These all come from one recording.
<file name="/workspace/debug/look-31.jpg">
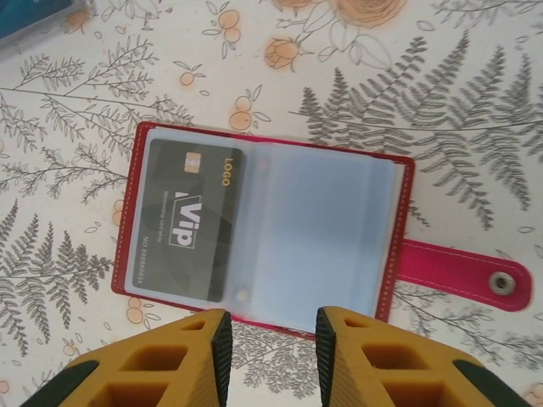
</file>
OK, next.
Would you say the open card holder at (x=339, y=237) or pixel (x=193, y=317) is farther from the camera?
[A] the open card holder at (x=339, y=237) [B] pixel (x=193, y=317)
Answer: A
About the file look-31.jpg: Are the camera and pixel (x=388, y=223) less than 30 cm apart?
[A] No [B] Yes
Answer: B
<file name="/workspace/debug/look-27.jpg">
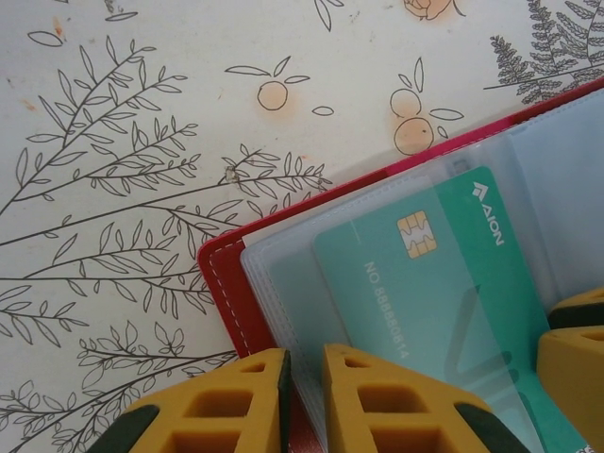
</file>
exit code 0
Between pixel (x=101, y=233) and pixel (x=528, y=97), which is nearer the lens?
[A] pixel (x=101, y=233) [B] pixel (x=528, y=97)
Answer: A
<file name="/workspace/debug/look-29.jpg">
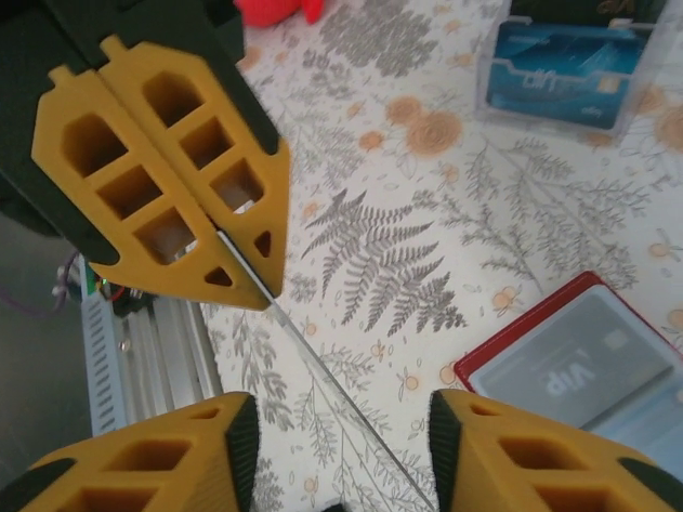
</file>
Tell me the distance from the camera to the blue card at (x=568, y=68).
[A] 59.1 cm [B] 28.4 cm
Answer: B
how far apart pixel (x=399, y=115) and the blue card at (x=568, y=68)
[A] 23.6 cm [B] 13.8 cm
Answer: B
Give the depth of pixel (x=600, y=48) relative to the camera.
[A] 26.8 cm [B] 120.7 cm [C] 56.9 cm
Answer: A
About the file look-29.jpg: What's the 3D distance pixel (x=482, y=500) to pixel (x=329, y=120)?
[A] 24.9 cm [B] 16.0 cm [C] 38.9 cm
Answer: C
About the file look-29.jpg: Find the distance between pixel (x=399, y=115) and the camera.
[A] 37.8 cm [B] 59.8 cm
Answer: A
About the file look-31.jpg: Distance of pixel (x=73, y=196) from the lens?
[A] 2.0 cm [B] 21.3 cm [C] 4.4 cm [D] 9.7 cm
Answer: B
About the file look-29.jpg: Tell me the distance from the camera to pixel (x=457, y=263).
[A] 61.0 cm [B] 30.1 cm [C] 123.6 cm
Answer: B
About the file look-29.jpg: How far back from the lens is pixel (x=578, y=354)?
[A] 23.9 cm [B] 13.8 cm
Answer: A
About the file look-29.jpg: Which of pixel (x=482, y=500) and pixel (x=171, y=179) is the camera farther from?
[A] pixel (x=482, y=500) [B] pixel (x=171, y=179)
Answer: B
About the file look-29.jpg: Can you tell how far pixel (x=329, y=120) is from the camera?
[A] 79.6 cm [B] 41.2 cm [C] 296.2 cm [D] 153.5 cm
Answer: B
